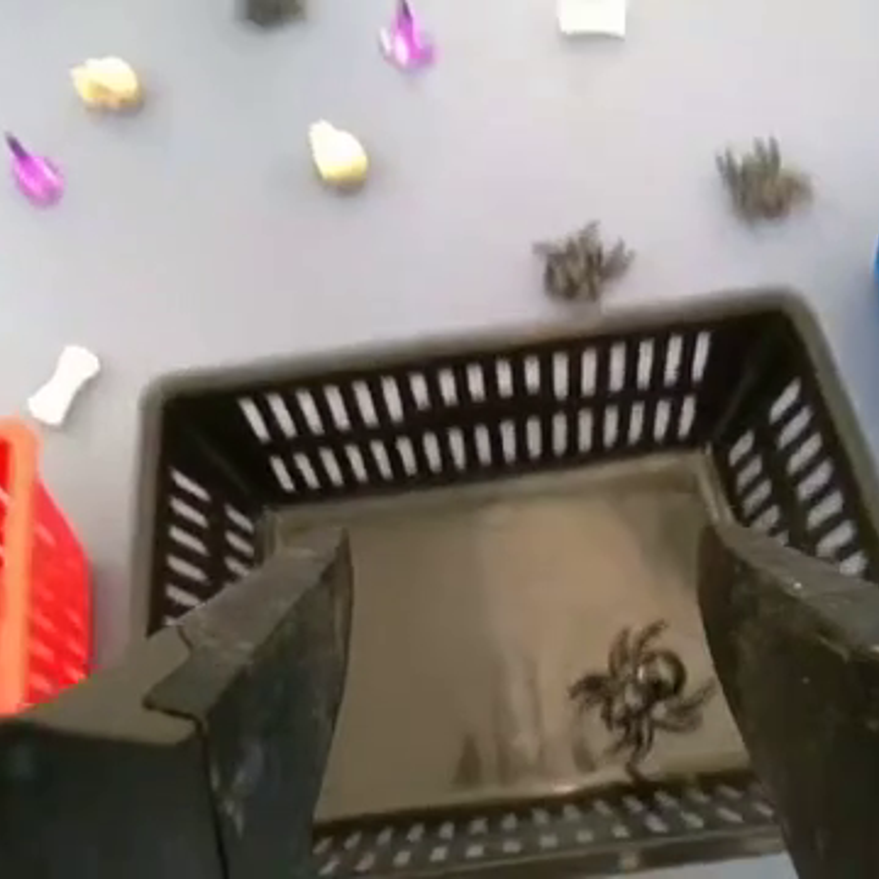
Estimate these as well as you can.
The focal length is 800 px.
Needed: the hand-frame displacement taking the fingertips to the black spider located at (640, 689). I need it in m.
Answer: Right: 0.036 m, down: 0.068 m and forward: 0.063 m
